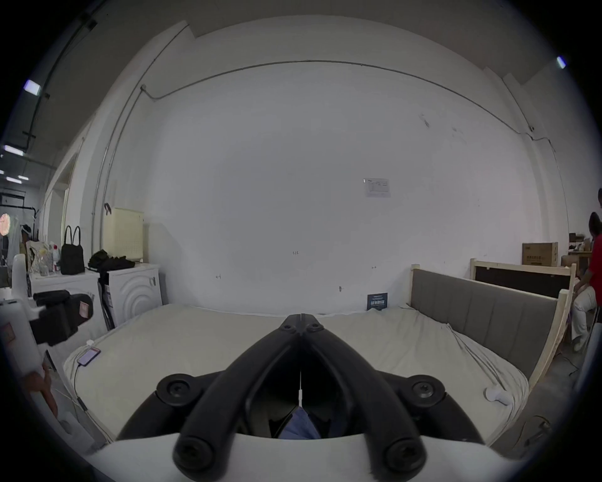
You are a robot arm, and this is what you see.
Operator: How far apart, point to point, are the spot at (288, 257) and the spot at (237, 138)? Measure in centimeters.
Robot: Estimated: 116.7 cm.
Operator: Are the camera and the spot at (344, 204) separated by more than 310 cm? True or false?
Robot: false
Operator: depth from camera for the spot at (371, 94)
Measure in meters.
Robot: The camera is 1.377 m from the spot at (371, 94).
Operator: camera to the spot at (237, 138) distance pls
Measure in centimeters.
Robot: 139.2 cm.
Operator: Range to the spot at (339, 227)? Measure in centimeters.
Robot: Around 134.4 cm.
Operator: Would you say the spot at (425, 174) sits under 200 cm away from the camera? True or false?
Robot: true
